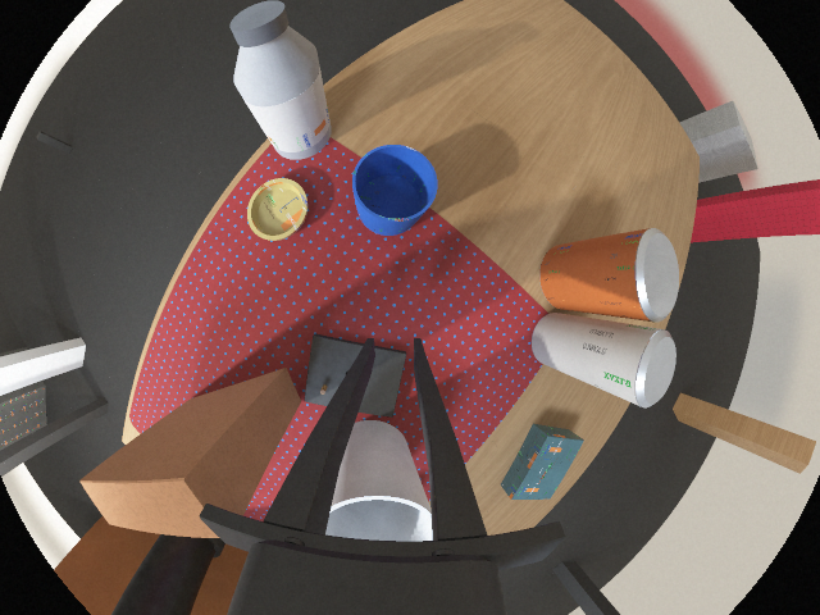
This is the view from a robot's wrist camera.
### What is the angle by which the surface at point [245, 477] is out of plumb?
0°

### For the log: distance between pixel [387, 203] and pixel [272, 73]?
13.5 cm

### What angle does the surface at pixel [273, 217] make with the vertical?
90°

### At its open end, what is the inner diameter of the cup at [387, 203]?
5.2 cm

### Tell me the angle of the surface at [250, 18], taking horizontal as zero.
0°

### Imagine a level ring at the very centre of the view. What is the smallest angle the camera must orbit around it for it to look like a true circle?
10°

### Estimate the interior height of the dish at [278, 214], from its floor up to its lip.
1.0 cm

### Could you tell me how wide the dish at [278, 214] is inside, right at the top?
4.6 cm

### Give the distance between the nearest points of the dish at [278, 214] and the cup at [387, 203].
3.9 cm

